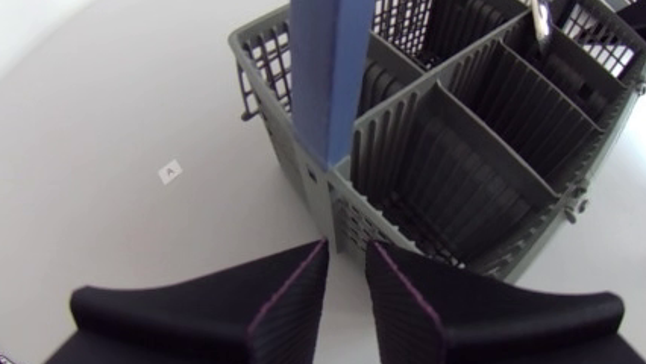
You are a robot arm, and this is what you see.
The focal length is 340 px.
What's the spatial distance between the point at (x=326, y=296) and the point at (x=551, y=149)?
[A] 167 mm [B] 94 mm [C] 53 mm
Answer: A
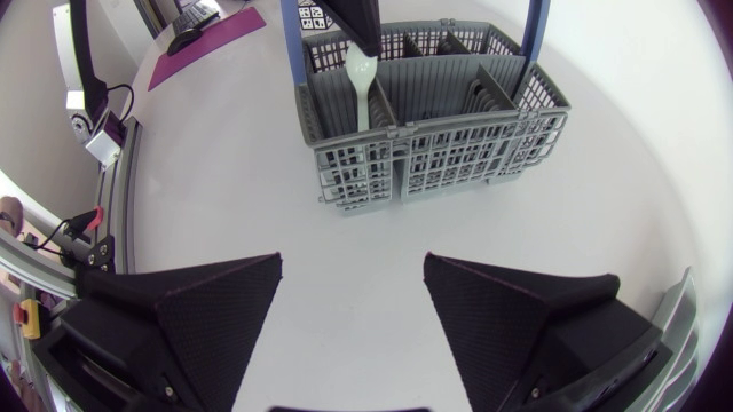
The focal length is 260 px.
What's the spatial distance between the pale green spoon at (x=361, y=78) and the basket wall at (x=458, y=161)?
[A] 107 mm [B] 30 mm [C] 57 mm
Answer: A
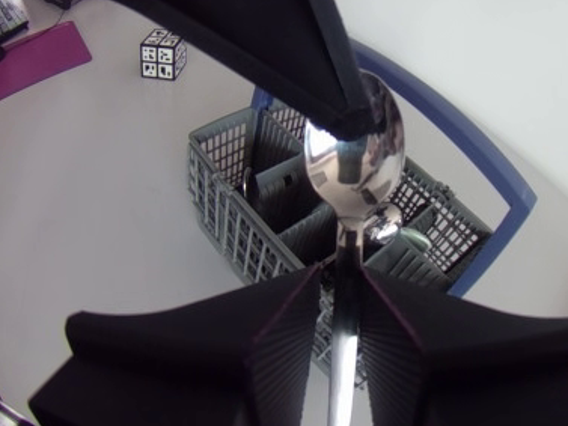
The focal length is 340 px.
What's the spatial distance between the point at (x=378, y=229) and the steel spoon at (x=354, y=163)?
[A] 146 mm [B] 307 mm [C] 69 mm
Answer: A
